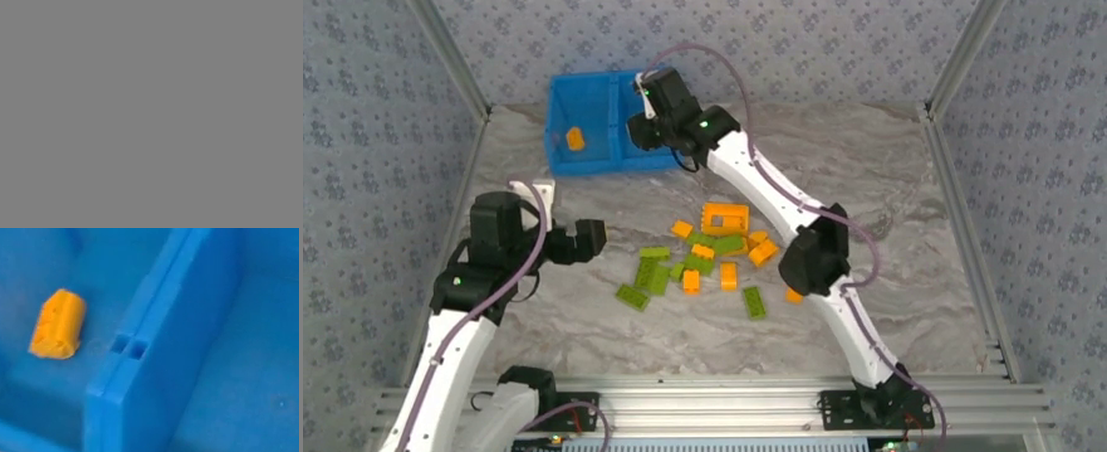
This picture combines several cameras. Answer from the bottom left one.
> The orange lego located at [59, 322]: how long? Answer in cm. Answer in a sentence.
The estimate for the length of the orange lego located at [59, 322] is 5.6 cm.
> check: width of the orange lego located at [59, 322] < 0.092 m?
yes
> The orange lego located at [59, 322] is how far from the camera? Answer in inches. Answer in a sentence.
The camera is separated from the orange lego located at [59, 322] by 14.3 in.
